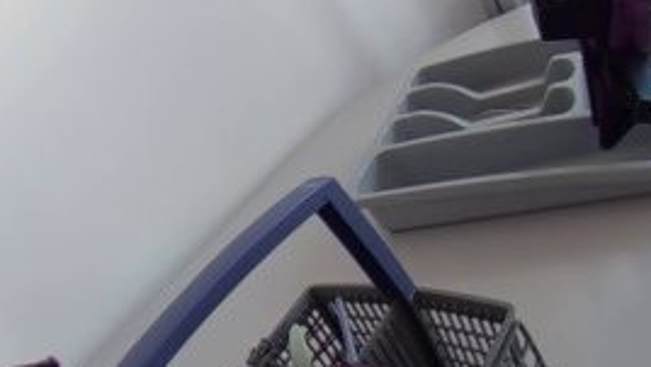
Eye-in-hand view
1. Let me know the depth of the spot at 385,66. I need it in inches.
approx. 41 inches
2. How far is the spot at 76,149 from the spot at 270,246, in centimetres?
approx. 55 centimetres
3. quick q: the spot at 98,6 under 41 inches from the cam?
yes
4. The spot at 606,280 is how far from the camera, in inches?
approx. 15 inches
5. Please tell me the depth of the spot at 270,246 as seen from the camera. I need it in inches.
approx. 9 inches
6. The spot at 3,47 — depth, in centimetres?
approx. 62 centimetres
